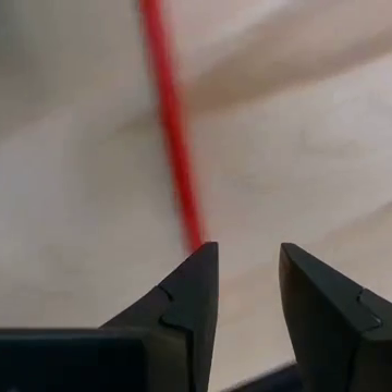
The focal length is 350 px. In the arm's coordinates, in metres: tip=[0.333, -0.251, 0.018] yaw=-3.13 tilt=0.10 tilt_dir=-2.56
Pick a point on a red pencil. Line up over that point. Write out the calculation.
Red pencil: at (171, 121)
Spot straight below the gripper: (242, 224)
Error right in the picture ≈ -0.026 m
Error up in the picture ≈ 0.040 m
Picture right, in the arm's axes = (cos(yaw), sin(yaw)) = (cos(-3.13), sin(-3.13)) = (-1.000, -0.012)
Picture up, in the arm's axes = (-sin(yaw), cos(yaw)) = (0.012, -1.000)
Move = error right × picture right + error up × picture up = -0.026 × (-1.000, -0.012) + 0.040 × (0.012, -1.000) = (0.026, -0.040) m
Goal = tip + move = (0.333, -0.251) + (0.026, -0.040) = (0.359, -0.291) m
Distance to move = √(0.026² + (-0.040)²) = 0.048 m
Lined up before the move (within 0.02 m)? 0.048 ≥ 0.02, so no
